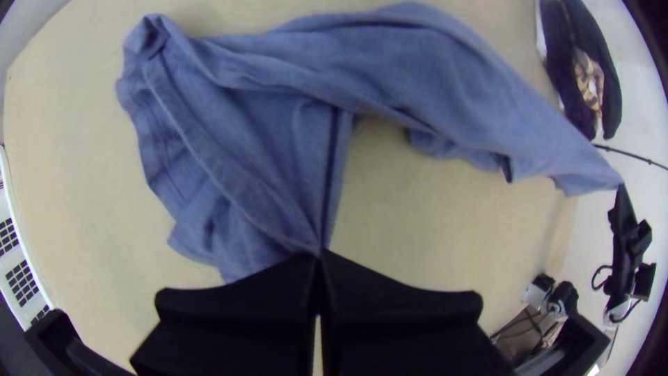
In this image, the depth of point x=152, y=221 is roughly 0.186 meters.
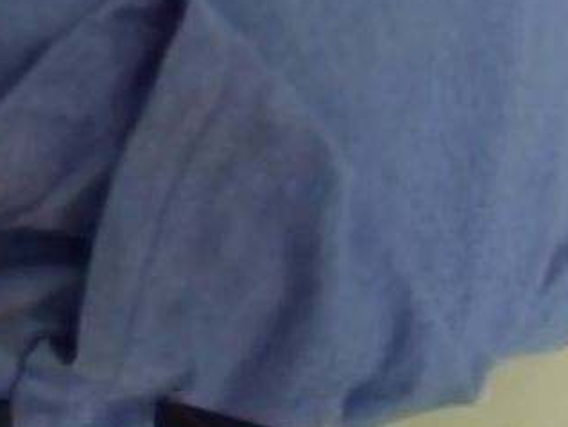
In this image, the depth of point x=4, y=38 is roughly 0.105 meters.
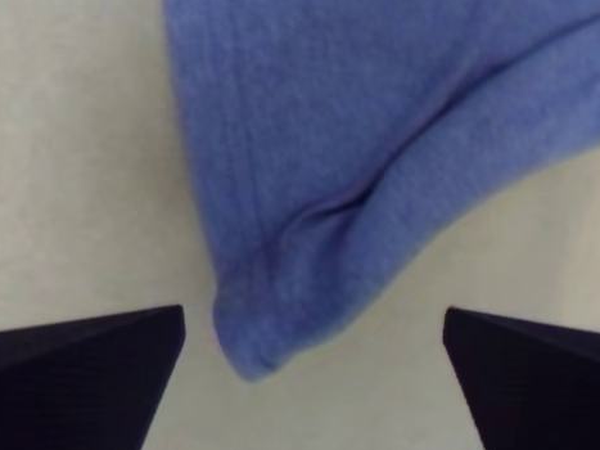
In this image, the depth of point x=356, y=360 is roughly 0.215 meters.
